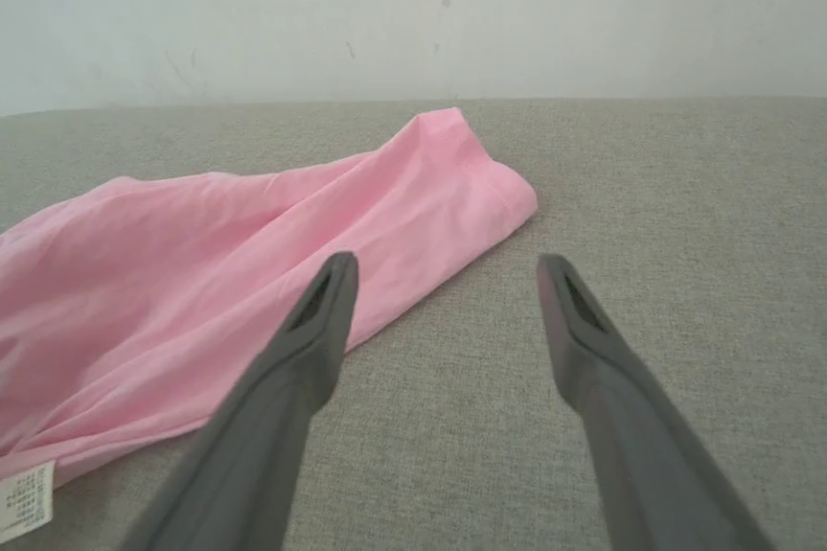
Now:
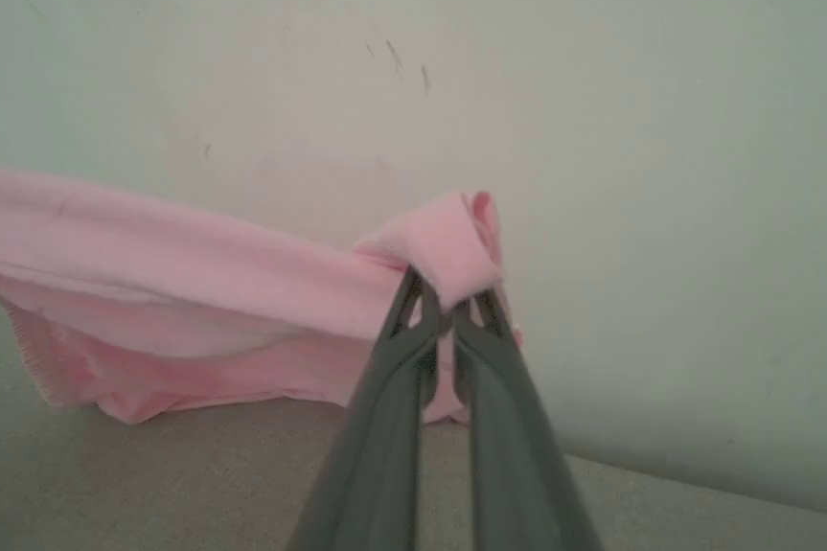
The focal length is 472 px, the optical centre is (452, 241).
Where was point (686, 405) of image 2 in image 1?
[618, 79]
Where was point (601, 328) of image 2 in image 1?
[558, 20]
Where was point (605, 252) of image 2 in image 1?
out of view
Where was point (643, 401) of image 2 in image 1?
[590, 83]
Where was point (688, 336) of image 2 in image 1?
[614, 13]
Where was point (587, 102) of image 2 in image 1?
out of view
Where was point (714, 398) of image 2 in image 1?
[635, 67]
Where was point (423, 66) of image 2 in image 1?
out of view
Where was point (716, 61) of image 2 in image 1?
out of view
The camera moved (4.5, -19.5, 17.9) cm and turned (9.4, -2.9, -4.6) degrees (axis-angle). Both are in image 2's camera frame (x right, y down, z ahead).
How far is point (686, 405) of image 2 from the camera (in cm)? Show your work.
Same point in image 1: (618, 79)
Lens distortion: small
With the camera's turn undone = (618, 79) rotated by (-9.4, 2.9, 4.6) degrees = (647, 174)
Shift in y = 174 - 405 = -231 px
Pixels from centre = 174 - 241 = -67 px
Depth = (focal length × move down - pixels from centre × move ahead) / shift = (472 × (-19.5) - (-67) × 17.9) / (-231) = (-9204 - (-1199.3)) / (-231) = -8004.7 / (-231) = 34.7 cm
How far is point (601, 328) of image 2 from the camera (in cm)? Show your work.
Same point in image 1: (558, 20)
Lens distortion: small
With the camera's turn undone = (558, 20) rotated by (-9.4, 2.9, 4.6) degrees = (590, 116)
Shift in y = 116 - 328 = -212 px
Pixels from centre = 116 - 241 = -125 px
Depth = (focal length × move down - pixels from centre × move ahead) / shift = (472 × (-19.5) - (-125) × 17.9) / (-212) = (-9204 - (-2237.5)) / (-212) = -6966.5 / (-212) = 32.9 cm
